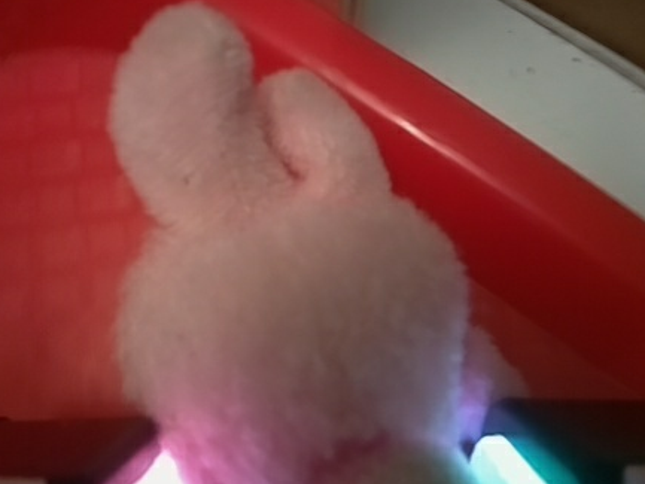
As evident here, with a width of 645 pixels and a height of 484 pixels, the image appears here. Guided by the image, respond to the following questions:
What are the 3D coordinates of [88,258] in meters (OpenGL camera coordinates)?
(-0.043, -0.003, -0.088)

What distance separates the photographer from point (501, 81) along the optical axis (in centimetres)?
10.3

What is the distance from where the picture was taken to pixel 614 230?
74 mm

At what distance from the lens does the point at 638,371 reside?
0.265 feet

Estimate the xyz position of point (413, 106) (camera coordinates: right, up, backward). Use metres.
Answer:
(0.014, 0.021, -0.078)

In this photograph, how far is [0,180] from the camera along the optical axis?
91mm

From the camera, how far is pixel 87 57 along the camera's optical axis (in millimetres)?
95

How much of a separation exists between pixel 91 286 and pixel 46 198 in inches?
0.78

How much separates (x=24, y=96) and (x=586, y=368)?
11.5 cm

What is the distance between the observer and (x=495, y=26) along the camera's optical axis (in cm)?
10.6

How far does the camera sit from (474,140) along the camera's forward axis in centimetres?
7.7

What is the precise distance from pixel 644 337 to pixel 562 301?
0.014 m

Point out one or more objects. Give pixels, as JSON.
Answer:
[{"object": "bunny", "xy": [295, 356]}]

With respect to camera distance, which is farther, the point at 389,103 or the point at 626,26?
the point at 626,26

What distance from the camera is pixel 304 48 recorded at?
0.080 meters
